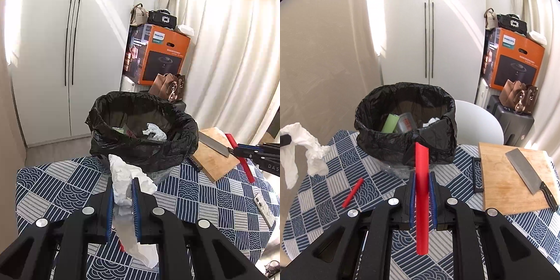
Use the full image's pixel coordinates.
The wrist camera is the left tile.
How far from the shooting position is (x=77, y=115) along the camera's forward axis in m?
1.363

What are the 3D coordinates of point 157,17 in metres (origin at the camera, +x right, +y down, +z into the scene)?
(0.165, -0.916, 0.856)

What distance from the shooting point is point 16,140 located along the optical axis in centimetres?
90.4

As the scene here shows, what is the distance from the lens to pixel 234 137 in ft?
3.226

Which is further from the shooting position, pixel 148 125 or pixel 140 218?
pixel 148 125

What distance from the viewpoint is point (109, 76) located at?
128.7 cm

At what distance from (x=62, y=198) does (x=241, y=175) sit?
68.2 centimetres

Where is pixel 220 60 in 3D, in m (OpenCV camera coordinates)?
(0.636, -0.606, 0.920)

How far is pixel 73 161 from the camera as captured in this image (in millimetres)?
416

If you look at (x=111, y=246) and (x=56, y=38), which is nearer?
(x=111, y=246)

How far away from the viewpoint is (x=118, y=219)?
0.110 m

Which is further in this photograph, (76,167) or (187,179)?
(187,179)

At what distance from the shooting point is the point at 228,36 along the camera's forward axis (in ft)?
2.561

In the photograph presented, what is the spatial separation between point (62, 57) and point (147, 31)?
696 millimetres

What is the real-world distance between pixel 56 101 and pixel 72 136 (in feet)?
1.472

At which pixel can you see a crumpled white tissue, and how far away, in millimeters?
(127, 188), 115 millimeters

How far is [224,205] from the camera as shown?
41.0 cm

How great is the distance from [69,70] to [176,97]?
2.983 ft
